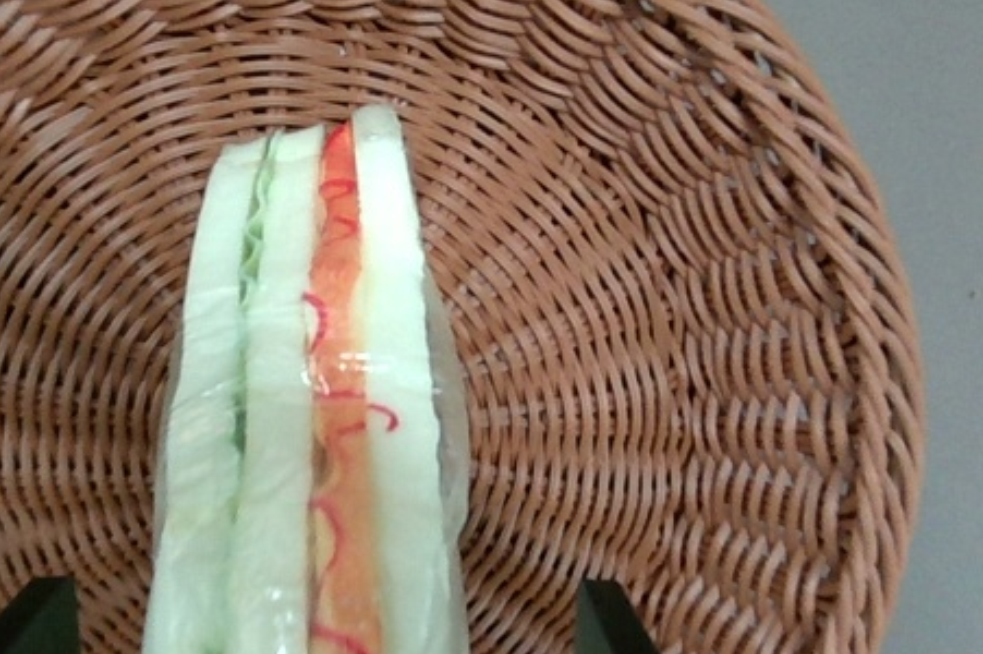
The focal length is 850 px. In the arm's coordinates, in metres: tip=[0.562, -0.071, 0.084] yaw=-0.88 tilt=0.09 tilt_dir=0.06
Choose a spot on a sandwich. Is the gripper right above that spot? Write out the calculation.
Sandwich: pixel (312, 509)
Where the gripper would land: (333, 593)
Error right in the image ~ -0.002 m
Error up in the image ~ 0.025 m
Image right, in the arm's axes = (cos(yaw), sin(yaw)) = (cos(-0.88), sin(-0.88)) = (0.637, -0.771)
Image up, in the arm's axes = (-sin(yaw), cos(yaw)) = (0.771, 0.637)
Move = error right * image right + error up * image up = -0.002 * (0.637, -0.771) + 0.025 * (0.771, 0.637) = (0.018, 0.017) m
Target = tip + move = (0.562, -0.071) + (0.018, 0.017) = (0.580, -0.054) m
Distance to move = sqrt(0.018**2 + 0.017**2) = 0.025 m
Lined up (within 0.02 m)? 0.025 >= 0.02, so no
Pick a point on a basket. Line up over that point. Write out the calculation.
Basket: pixel (676, 269)
Where the gripper would land: (333, 593)
Error right in the image ~ 0.094 m
Error up in the image ~ 0.059 m
Image right, in the arm's axes = (cos(yaw), sin(yaw)) = (cos(-0.88), sin(-0.88)) = (0.637, -0.771)
Image up, in the arm's axes = (-sin(yaw), cos(yaw)) = (0.771, 0.637)
Move = error right * image right + error up * image up = 0.094 * (0.637, -0.771) + 0.059 * (0.771, 0.637) = (0.105, -0.035) m
Target = tip + move = (0.562, -0.071) + (0.105, -0.035) = (0.667, -0.106) m
Distance to move = sqrt(0.105**2 + (-0.035)**2) = 0.111 m
Lined up before moving (within 0.02 m)? 0.111 >= 0.02, so no
